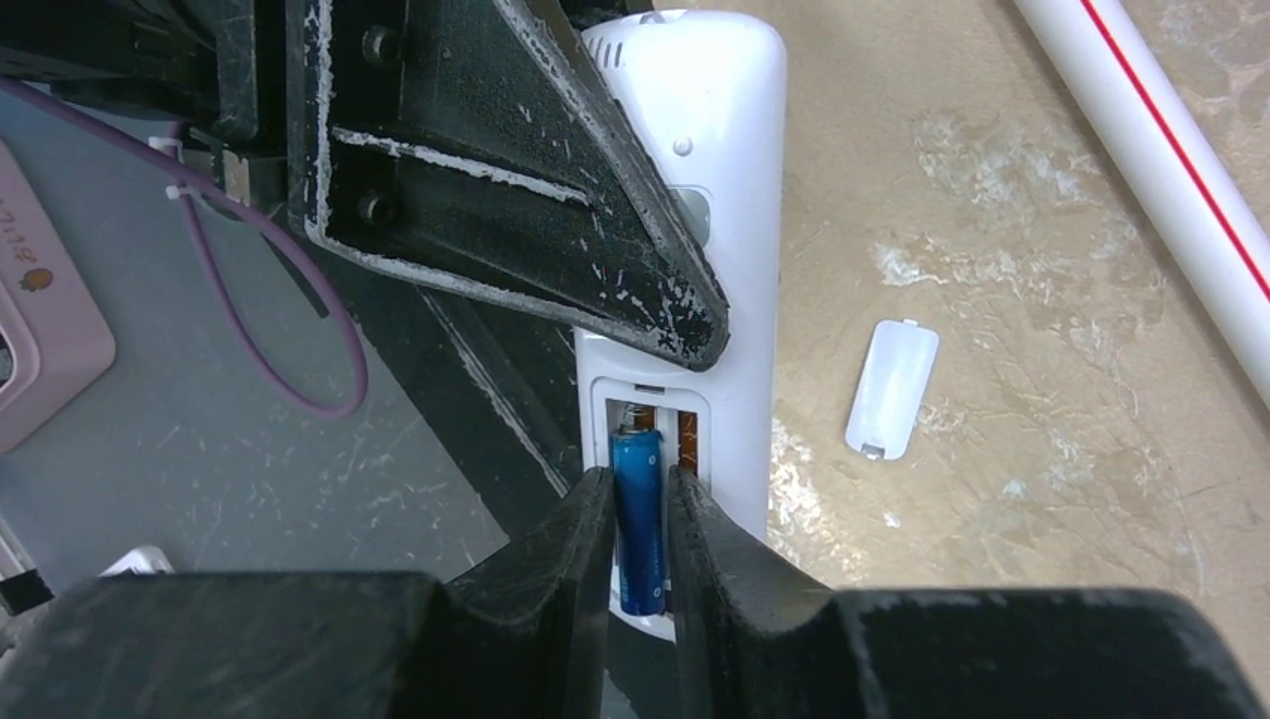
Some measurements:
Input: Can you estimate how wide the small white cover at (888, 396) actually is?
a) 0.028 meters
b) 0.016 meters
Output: a) 0.028 meters
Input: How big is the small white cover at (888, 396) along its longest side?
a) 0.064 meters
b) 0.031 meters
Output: a) 0.064 meters
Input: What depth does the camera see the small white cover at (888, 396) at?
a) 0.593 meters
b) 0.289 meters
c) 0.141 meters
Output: b) 0.289 meters
